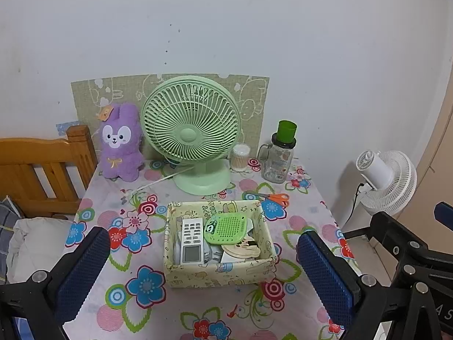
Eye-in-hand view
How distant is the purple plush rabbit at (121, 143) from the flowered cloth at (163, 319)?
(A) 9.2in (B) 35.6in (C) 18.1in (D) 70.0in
(C)

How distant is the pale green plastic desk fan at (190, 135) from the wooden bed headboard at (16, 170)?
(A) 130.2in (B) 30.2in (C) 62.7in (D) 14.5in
(B)

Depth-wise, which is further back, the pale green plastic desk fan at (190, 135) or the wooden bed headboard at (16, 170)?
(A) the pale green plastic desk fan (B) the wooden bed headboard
(B)

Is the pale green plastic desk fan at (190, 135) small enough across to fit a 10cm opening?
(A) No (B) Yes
(A)

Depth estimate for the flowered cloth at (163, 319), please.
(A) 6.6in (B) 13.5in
(B)

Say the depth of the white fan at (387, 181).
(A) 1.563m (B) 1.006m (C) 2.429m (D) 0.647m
(D)

